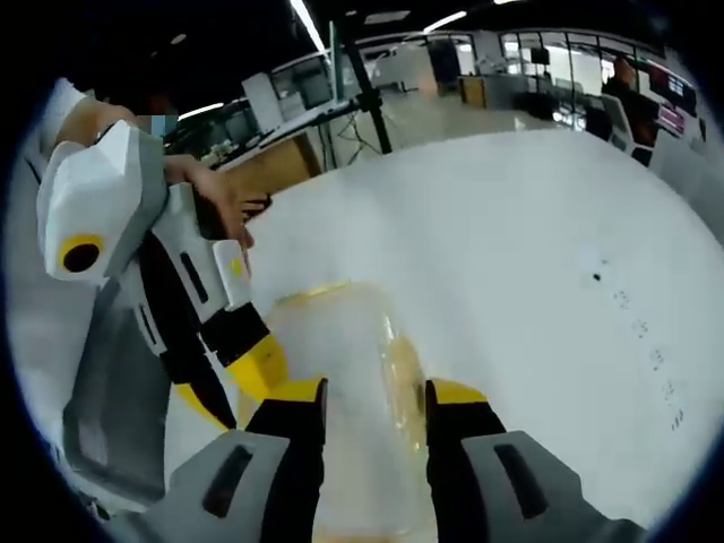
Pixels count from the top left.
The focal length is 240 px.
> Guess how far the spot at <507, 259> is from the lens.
approximately 9.3 inches
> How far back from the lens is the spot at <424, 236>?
approximately 11.6 inches
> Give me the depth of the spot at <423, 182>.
approximately 15.5 inches
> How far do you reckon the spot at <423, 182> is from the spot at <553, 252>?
approximately 9.9 inches
